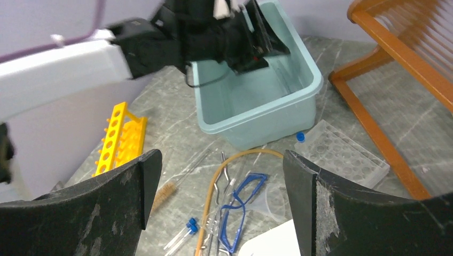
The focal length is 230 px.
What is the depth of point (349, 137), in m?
0.428
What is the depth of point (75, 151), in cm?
70.7
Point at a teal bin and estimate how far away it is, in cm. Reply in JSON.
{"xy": [272, 88], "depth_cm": 55.6}
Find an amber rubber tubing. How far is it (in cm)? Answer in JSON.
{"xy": [260, 150], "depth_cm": 48.7}
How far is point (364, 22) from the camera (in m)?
0.349
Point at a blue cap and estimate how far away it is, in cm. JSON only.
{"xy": [301, 136], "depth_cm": 46.3}
